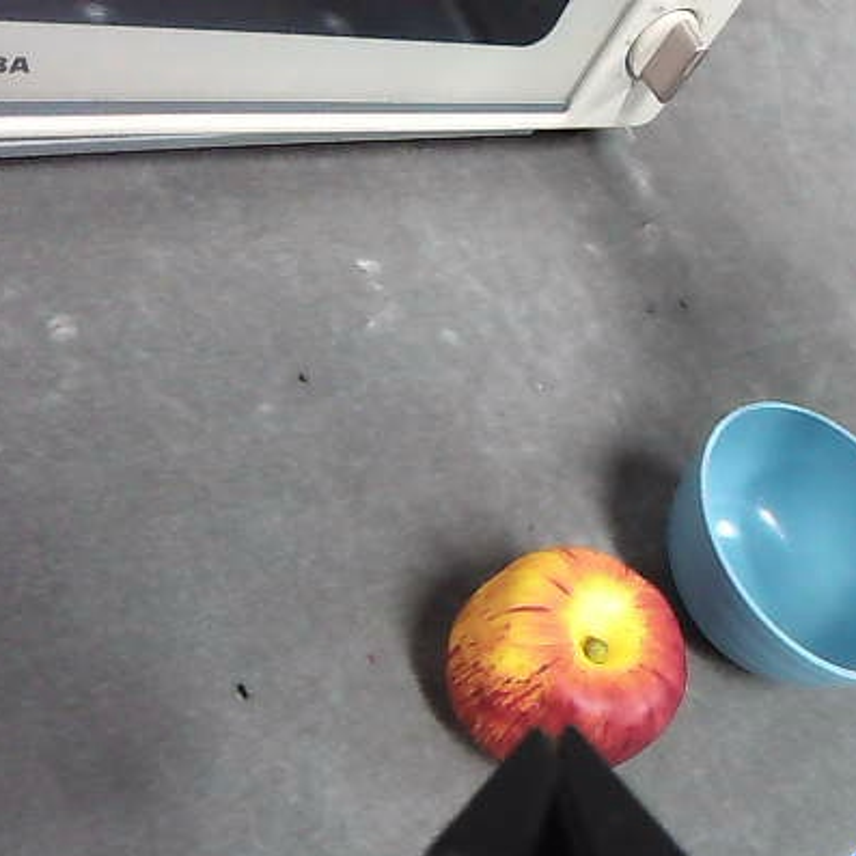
Query: Is the gripper going to be short of the dark red apple even after moving 300 mm in the direction it points?
Result: Nope.
Query: Is the gripper going to be short of the blue bowl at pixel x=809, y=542 even after moving 170 mm in the direction it points?
Result: Yep.
Query: Is the gripper going to be short of the cream oven even after moving 600 mm in the direction it points?
Result: Nope.
Query: Can you confirm the cream oven lies to the right of the end effector?
Result: Nope.
